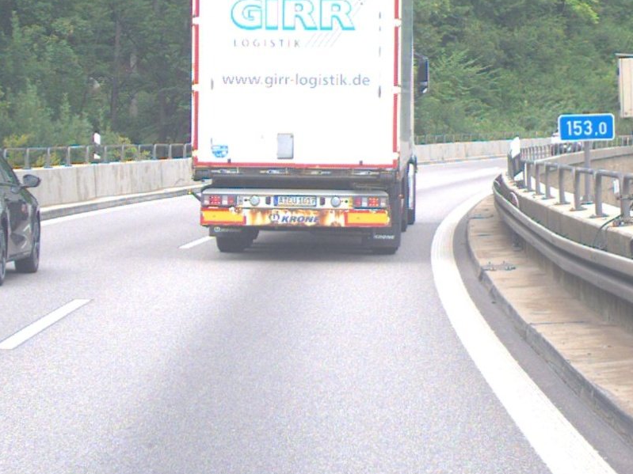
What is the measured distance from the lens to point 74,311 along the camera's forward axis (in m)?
23.0

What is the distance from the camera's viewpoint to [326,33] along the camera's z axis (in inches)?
1267

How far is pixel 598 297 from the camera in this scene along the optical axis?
23.5 m

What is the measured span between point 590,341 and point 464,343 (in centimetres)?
178

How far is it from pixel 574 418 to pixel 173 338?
6.00m

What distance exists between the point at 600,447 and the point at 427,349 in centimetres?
601

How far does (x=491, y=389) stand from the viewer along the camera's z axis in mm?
16620

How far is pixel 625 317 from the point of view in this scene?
68.4 ft

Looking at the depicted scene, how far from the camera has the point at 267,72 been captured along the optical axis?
32275 millimetres

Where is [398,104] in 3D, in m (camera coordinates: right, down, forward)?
(0.97, -1.56, 32.19)

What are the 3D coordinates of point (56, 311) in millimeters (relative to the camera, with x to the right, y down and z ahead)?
(-2206, 630, 23018)

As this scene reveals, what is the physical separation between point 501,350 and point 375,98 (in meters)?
13.0

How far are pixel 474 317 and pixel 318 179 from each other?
13.2 meters

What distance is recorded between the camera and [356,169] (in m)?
32.2

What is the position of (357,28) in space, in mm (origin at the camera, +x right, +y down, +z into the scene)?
(487, -2464, 32150)

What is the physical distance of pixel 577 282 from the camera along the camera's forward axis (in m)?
25.9

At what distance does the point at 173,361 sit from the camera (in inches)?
718

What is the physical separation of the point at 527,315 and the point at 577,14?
4.67 metres
